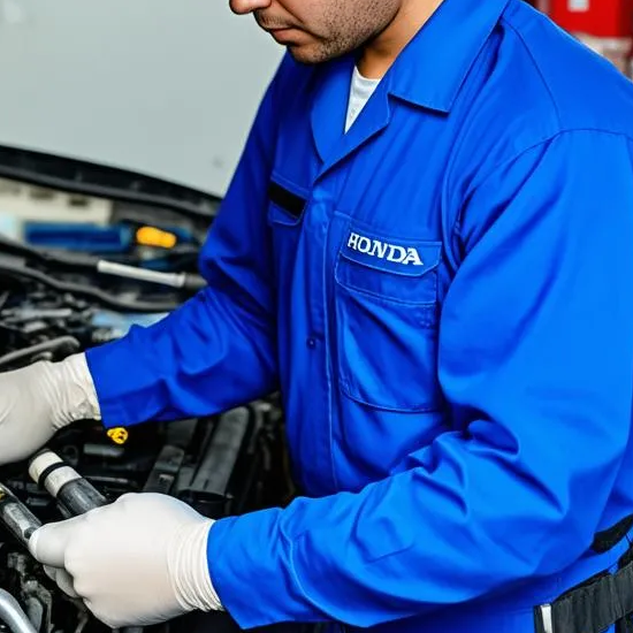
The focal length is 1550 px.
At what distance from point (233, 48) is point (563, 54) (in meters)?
4.36

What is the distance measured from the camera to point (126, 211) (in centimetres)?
332

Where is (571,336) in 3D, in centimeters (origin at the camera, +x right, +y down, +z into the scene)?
(24, 2, 147)

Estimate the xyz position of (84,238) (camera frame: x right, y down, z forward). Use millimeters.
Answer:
(-486, -163, 3251)

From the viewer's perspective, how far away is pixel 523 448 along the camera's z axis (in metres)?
1.45

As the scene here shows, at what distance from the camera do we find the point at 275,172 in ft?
6.12

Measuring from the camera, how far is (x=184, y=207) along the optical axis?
3.24 meters

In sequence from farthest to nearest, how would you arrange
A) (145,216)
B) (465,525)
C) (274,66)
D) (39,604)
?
(274,66)
(145,216)
(39,604)
(465,525)

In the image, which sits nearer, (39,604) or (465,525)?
(465,525)

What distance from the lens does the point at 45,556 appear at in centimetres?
162

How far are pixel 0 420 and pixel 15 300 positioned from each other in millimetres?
771

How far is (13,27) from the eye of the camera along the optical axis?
5.98 m

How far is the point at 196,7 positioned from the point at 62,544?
178 inches

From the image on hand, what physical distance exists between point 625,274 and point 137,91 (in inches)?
184

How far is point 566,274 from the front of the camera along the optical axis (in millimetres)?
1466

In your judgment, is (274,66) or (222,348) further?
(274,66)

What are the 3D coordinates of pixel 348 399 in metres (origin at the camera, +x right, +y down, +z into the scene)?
(0.03, 0.09, 1.68)

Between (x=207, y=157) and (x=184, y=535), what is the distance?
4.53m

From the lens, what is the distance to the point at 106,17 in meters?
5.94

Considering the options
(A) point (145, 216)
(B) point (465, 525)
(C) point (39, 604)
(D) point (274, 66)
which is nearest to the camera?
(B) point (465, 525)

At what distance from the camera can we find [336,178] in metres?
1.69

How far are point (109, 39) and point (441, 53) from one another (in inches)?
177

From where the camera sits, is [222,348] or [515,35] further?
[222,348]
